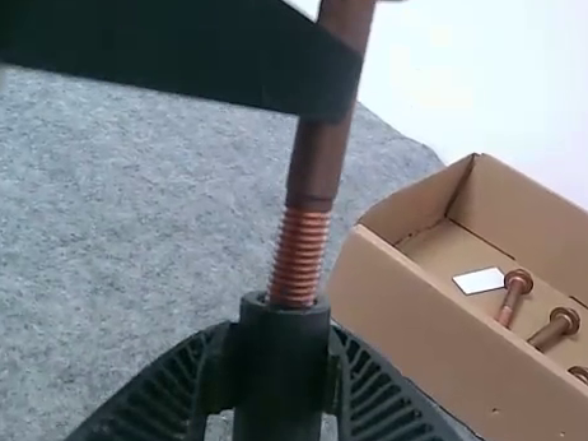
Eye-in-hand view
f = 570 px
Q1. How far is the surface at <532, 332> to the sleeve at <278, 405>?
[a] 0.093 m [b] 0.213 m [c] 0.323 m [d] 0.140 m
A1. c

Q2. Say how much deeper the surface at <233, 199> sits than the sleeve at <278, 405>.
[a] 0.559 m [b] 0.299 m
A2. b

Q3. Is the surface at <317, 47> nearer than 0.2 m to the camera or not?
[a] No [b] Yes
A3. b

